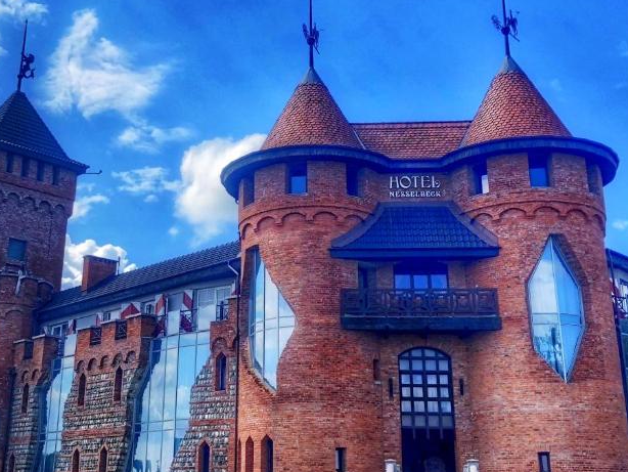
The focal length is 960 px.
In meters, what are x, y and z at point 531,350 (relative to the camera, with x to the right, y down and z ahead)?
(6.16, 3.24, 27.79)

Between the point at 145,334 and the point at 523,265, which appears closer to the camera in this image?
the point at 523,265

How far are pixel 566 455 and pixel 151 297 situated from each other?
1748cm

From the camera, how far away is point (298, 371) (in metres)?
28.3

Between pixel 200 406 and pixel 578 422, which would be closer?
pixel 578 422

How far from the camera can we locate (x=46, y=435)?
39510 mm

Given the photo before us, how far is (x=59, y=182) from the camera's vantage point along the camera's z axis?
48.1m

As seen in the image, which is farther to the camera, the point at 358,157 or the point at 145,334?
the point at 145,334

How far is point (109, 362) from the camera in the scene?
121ft

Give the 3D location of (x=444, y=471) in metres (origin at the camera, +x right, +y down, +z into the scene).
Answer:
(3.87, 6.99, 29.19)

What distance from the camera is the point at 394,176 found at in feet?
103

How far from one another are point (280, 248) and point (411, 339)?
483cm

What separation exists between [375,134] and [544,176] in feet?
21.1

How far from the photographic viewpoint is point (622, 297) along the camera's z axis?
107 feet

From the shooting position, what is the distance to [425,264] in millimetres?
30013

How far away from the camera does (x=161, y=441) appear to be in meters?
34.2

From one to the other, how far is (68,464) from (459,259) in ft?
59.0

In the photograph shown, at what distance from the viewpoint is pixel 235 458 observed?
100 ft

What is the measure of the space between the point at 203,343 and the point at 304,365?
21.9ft

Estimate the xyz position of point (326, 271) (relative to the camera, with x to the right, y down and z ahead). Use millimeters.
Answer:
(379, 1079, 29193)

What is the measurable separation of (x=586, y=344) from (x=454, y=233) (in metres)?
4.91
